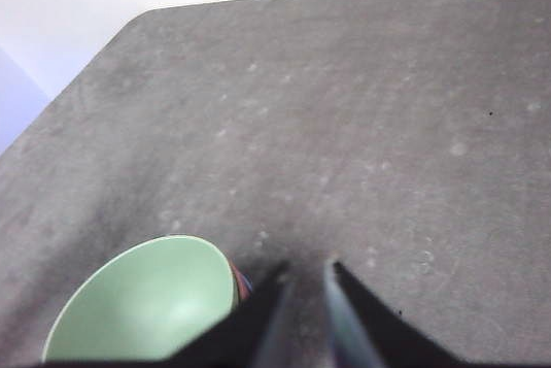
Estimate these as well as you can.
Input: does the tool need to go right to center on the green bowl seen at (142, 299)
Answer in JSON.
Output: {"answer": false}
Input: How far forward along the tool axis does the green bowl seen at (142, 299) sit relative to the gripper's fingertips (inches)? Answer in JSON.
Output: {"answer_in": 9.3}
